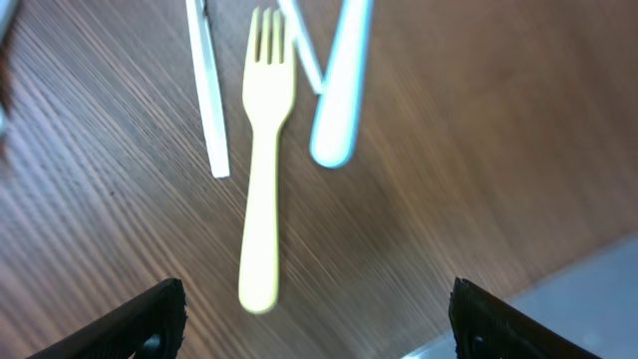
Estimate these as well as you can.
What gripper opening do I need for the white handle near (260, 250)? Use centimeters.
1.7
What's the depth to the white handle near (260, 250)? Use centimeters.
17.7
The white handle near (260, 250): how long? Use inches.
4.1
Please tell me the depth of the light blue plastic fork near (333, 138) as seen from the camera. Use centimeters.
17.5
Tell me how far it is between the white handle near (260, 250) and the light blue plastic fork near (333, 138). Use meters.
0.073
